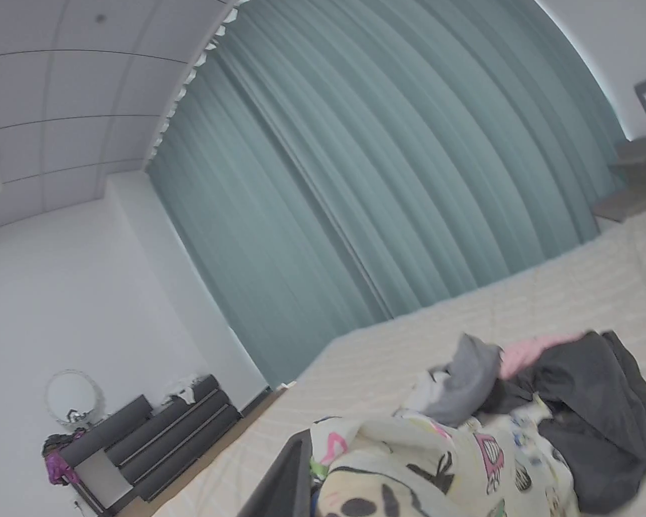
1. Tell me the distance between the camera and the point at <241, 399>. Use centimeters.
225
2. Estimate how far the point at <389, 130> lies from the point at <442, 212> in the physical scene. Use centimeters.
52
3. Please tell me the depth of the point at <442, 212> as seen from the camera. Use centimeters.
133
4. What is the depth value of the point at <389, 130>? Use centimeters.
135
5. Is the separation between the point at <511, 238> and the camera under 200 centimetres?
Yes
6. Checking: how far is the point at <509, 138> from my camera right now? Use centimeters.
108
